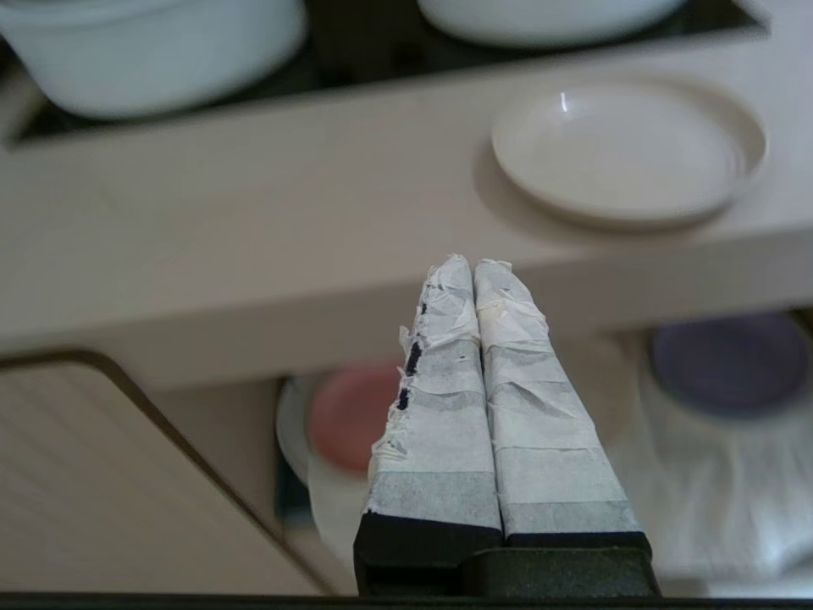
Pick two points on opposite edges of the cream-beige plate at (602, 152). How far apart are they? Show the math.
Actual size ~ 19.5 cm
Edges: (495, 152), (766, 152)
Size in the image = 766 - 495 = 271 px
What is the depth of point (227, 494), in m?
0.613
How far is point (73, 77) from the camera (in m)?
0.545
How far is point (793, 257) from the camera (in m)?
0.394
